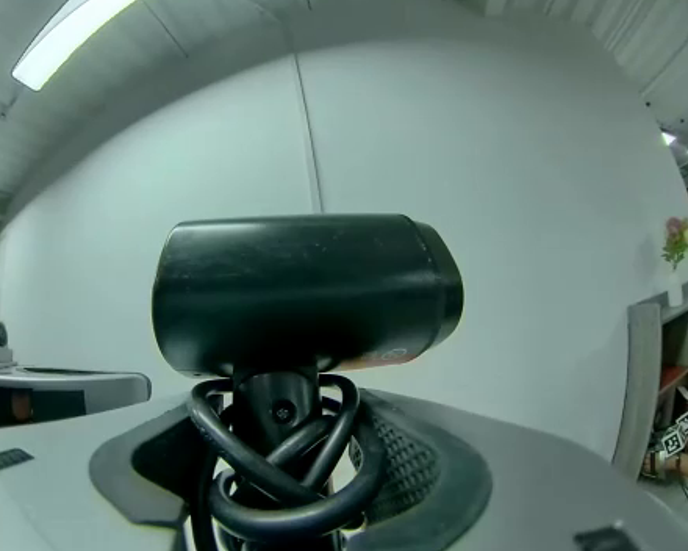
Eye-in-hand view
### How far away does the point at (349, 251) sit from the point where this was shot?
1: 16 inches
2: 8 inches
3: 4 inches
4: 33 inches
3

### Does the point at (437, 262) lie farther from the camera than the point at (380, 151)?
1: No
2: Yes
1

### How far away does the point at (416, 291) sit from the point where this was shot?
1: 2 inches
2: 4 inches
2

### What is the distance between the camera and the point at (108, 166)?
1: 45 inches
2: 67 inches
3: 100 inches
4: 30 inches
4

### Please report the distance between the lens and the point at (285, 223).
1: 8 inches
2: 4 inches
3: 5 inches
2

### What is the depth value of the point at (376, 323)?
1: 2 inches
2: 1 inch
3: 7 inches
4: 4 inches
4

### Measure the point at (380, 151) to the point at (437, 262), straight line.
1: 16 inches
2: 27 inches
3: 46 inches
2

